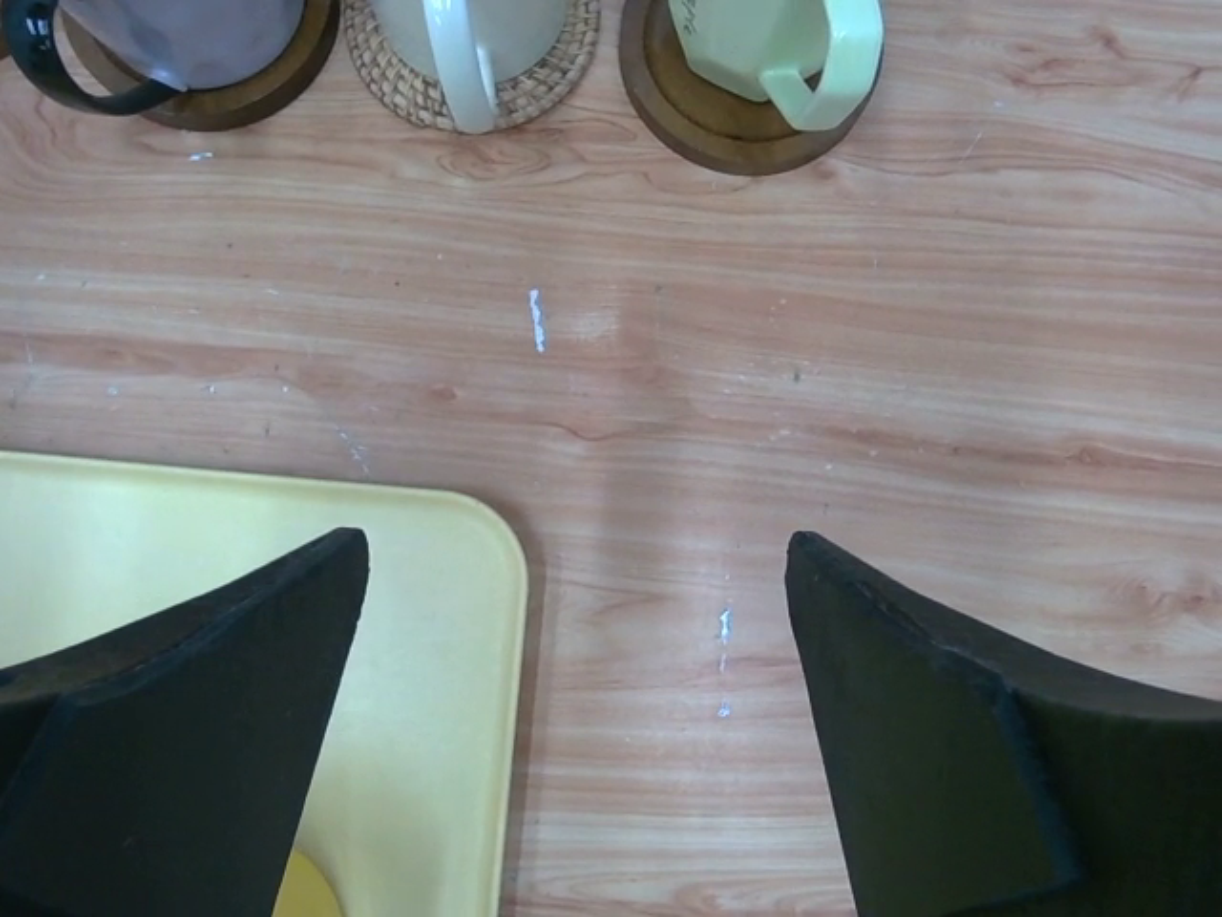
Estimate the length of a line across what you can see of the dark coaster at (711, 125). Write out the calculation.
True span ≈ 9.6 cm
Edge pixels: (619, 53), (828, 151)
Apparent span = √((828 - 619)² + (151 - 53)²) = 231 px
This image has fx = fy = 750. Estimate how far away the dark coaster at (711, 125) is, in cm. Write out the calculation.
Depth = focal length × true span / apparent span = 750 × 9.6 / 231 = 31.2 cm
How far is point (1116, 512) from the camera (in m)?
0.30
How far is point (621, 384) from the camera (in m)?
0.30
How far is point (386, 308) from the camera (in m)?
0.30
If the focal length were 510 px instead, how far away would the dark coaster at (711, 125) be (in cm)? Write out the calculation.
Depth = focal length × true span / apparent span = 510 × 9.6 / 231 = 21.2 cm
